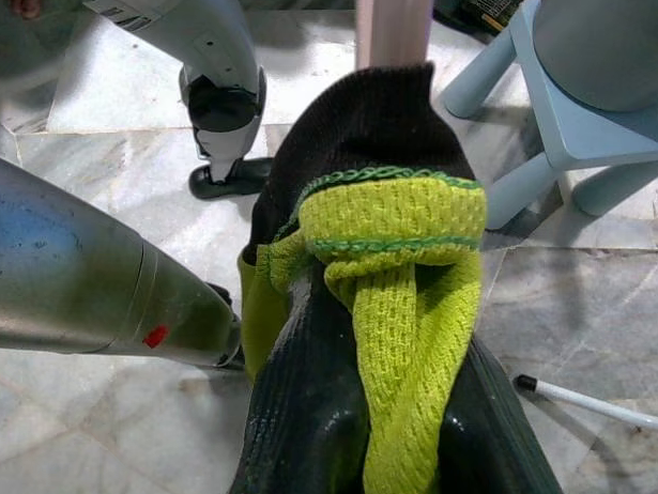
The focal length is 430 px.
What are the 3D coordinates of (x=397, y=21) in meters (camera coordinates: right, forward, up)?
(0.010, 0.060, 0.032)

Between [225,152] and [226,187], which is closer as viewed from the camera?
[225,152]

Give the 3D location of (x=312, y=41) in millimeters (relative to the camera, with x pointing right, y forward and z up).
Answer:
(-34, 943, 456)

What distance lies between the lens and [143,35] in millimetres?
344

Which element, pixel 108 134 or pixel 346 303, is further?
pixel 108 134

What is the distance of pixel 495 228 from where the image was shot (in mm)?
887

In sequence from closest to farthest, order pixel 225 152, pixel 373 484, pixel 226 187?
pixel 373 484
pixel 225 152
pixel 226 187

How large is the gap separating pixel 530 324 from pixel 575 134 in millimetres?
392

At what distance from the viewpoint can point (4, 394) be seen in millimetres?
720

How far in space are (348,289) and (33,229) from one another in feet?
0.676

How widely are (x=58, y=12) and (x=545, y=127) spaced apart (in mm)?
1007

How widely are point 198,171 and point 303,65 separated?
1.109ft

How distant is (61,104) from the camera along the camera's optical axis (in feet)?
2.832

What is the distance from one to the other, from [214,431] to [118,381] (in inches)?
7.37

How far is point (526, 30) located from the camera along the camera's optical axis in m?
0.677

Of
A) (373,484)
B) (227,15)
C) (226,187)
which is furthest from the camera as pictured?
(226,187)

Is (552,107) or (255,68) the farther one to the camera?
(552,107)

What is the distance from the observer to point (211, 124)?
50.0 centimetres

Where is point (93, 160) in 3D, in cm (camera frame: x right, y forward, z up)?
(-45.8, 83.6, 16.8)

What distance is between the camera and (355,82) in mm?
65

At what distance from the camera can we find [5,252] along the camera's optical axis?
196 mm

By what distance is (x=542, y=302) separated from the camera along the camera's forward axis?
2.858 feet

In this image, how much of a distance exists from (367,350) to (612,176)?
95.0 centimetres
